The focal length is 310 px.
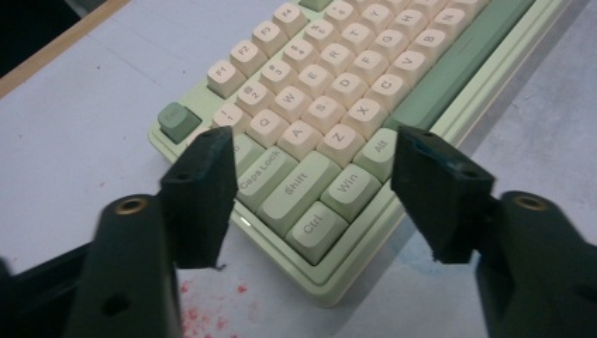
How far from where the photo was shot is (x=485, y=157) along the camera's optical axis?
152mm

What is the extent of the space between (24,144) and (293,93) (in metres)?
0.249

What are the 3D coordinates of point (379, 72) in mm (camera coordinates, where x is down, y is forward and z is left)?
(-51, 162, -43)

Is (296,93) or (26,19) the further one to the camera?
(26,19)

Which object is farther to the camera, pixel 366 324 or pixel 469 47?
pixel 469 47

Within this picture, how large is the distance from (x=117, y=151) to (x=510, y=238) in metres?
0.240

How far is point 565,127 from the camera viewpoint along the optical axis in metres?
0.149

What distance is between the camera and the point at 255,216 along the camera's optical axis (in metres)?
0.142

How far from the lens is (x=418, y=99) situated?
0.477 ft

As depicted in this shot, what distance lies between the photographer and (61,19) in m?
1.277

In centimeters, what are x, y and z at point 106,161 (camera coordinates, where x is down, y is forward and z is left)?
(-0.6, 22.1, 14.0)

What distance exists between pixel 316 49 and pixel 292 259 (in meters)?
0.118

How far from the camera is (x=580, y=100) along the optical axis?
154 mm

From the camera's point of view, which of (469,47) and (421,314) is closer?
(421,314)

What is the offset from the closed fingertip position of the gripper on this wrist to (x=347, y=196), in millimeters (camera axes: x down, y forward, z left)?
(16, 21, -16)

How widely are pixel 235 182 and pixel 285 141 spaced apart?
0.165 feet

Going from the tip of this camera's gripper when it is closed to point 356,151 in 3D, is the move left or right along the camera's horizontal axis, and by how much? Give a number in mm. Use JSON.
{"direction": "right", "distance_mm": 23}

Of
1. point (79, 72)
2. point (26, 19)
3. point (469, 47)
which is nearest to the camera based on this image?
point (469, 47)

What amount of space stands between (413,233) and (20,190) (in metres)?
0.276

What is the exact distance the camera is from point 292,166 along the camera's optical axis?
14.6 centimetres

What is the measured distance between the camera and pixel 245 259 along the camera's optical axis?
0.157 meters

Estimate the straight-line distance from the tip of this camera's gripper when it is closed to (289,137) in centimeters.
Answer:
4.5

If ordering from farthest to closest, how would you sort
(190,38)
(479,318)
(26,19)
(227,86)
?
(26,19), (190,38), (227,86), (479,318)

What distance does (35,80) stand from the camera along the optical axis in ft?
1.010

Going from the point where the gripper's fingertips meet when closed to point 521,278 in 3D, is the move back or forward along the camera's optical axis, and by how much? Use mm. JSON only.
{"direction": "back", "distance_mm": 48}

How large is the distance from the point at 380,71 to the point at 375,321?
122 millimetres

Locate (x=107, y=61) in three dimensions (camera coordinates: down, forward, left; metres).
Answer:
(-0.104, 0.292, 0.184)
